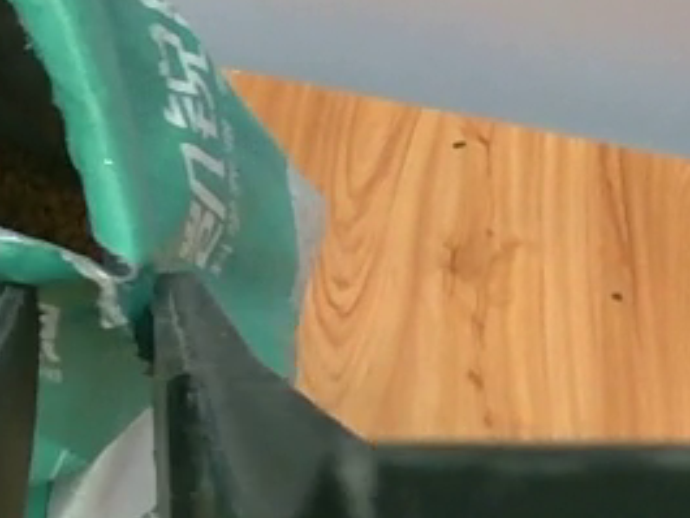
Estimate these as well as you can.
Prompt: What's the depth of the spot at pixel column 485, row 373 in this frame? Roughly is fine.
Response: 54 cm

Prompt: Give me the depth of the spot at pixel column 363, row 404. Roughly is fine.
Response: 52 cm

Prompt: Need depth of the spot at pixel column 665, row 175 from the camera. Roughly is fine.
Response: 65 cm

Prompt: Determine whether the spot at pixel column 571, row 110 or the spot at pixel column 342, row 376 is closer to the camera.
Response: The spot at pixel column 342, row 376

